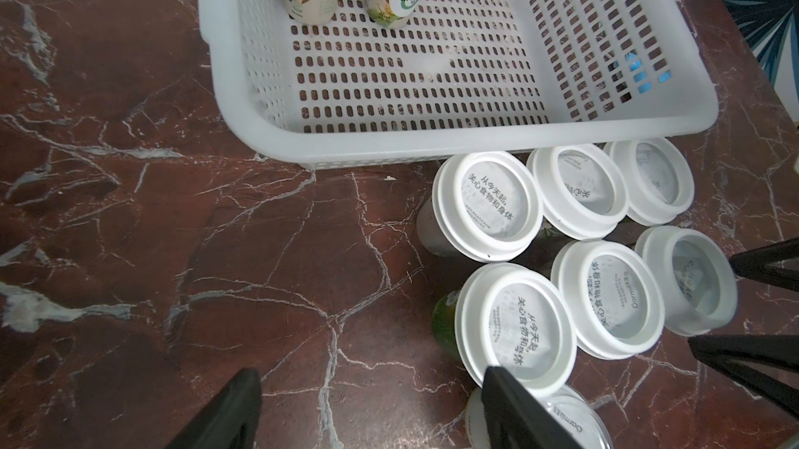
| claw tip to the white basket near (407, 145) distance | 0.101 meters |
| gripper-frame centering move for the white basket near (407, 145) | right by 0.019 meters and up by 0.044 meters |
